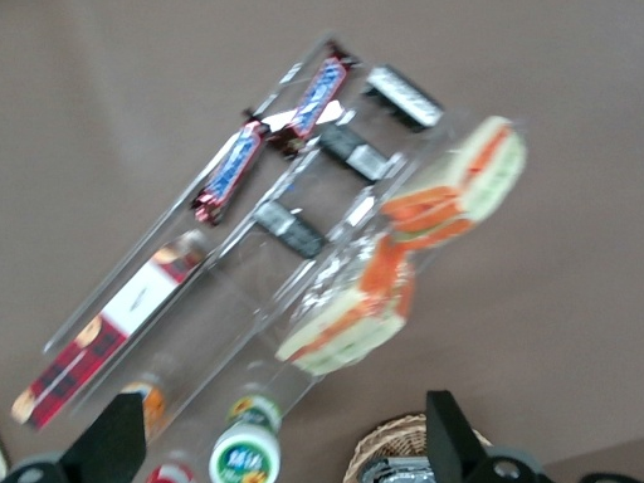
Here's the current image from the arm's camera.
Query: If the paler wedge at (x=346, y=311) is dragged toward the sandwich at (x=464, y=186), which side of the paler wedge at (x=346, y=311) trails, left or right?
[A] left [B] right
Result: A
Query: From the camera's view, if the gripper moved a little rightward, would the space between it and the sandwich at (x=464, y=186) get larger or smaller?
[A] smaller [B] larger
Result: A
